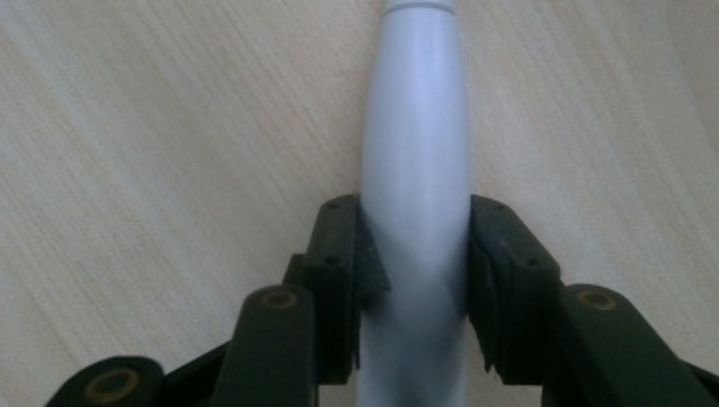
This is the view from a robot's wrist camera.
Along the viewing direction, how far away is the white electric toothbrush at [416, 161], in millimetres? Somewhere near 83 mm.
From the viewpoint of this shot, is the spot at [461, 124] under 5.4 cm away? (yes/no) No.
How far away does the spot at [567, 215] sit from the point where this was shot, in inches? Around 5 in.
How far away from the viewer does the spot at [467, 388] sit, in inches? Roughly 5 in from the viewpoint.
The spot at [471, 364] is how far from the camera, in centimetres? The depth is 12 cm.
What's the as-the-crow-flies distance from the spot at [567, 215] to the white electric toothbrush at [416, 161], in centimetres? My estimate is 6 cm.
